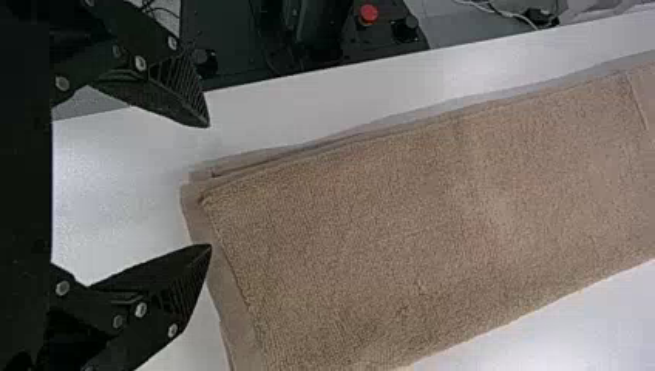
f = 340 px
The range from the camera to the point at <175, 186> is 23 cm.
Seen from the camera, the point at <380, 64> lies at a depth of 27 cm.
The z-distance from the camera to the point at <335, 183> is 25 cm.
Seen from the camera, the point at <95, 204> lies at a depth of 22 cm.
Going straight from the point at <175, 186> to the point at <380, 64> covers 18 cm.
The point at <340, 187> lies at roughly 25 cm from the camera.
